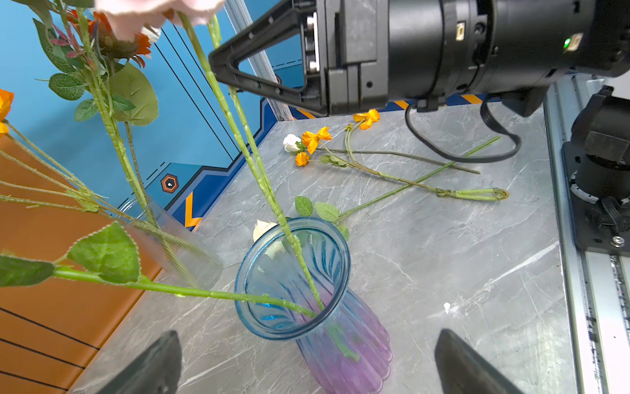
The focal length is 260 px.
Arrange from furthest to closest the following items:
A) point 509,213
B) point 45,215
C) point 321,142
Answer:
point 321,142 → point 45,215 → point 509,213

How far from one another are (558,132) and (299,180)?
0.513m

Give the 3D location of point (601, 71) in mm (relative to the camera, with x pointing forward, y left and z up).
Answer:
(153, -163, 67)

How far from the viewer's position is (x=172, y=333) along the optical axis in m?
0.091

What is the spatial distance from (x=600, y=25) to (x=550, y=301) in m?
0.302

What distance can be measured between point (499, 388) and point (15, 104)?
0.673m

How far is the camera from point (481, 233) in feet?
1.340

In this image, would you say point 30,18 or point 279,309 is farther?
point 30,18

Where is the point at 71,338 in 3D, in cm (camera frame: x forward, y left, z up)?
(50.6, 48.0, -26.1)

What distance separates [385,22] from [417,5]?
3.3 centimetres

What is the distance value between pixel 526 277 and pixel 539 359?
9.2 centimetres

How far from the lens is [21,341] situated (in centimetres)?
44.7

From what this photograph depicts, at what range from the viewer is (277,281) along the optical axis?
24.6cm

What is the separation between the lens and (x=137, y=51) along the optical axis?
38.6 cm

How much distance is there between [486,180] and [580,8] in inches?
15.03

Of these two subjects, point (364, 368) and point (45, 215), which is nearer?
point (364, 368)

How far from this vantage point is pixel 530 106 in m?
0.167

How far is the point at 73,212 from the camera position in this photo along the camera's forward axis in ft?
1.623

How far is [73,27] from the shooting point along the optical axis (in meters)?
0.261

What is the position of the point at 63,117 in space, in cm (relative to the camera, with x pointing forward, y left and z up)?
(47.2, 46.6, 13.8)

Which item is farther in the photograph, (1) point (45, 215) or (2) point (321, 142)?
(2) point (321, 142)

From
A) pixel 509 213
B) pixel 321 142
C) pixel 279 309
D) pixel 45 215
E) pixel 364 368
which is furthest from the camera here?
pixel 321 142

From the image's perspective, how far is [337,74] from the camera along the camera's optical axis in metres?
0.129
